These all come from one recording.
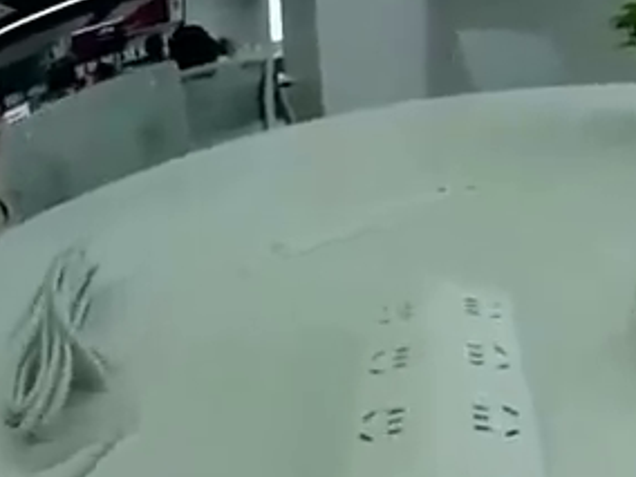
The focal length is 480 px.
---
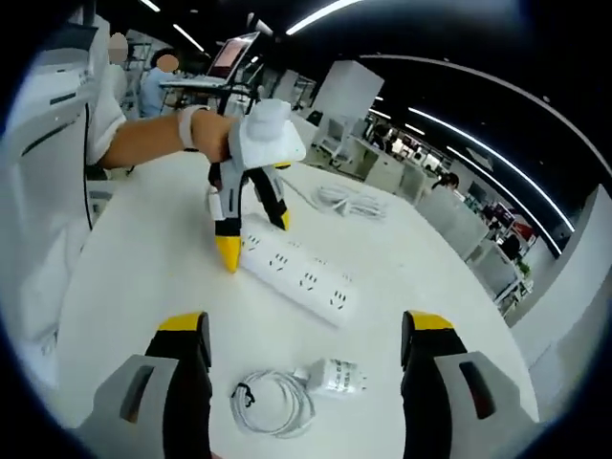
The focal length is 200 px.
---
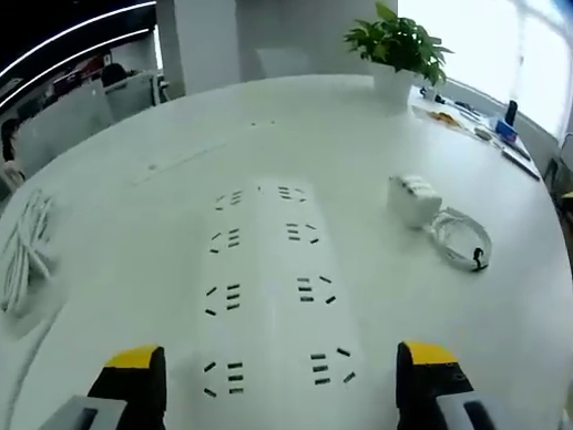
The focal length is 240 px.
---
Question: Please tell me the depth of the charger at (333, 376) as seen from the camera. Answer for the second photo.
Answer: 5.9 in

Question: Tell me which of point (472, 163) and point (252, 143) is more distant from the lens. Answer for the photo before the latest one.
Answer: point (472, 163)

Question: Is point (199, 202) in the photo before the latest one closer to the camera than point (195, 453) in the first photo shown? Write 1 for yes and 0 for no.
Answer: 0

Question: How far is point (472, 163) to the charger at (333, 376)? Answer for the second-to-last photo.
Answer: 217.8 in

